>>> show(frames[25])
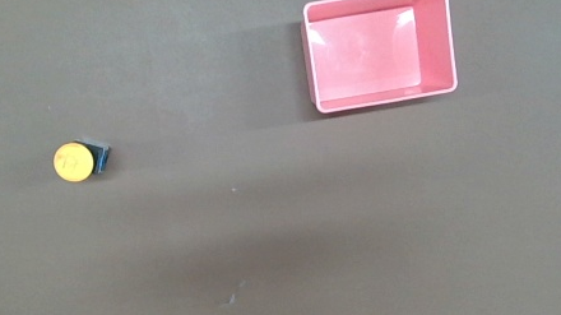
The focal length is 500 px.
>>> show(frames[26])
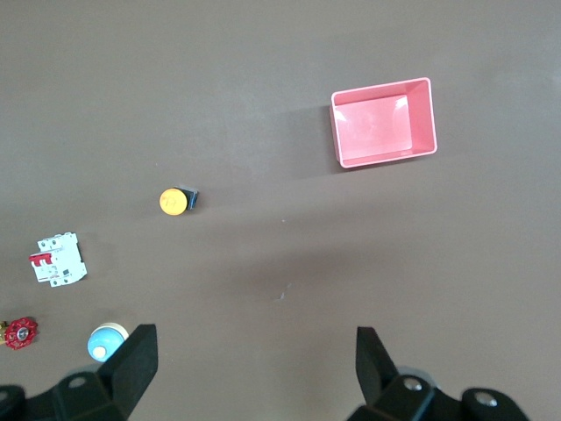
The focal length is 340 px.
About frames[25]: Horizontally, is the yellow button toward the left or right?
left
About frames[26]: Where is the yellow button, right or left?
left
